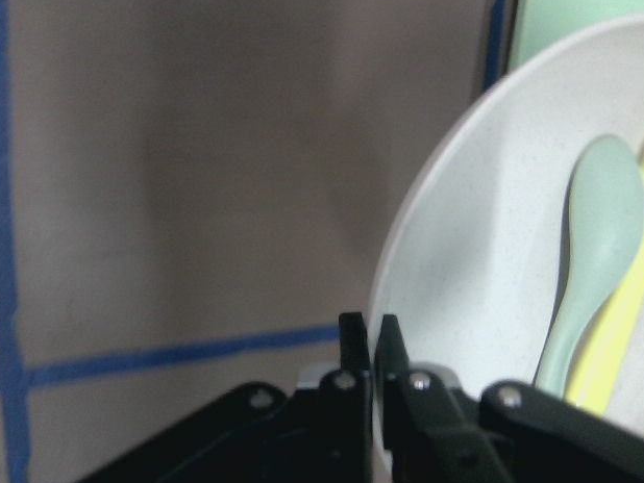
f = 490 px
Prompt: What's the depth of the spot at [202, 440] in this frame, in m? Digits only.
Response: 0.097

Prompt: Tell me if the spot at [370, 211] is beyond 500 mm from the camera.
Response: No.

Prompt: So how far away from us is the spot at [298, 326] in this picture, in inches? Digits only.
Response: 10.3

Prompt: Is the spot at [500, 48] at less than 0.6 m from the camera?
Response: Yes.

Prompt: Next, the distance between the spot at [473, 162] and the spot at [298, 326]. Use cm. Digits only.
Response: 14.6

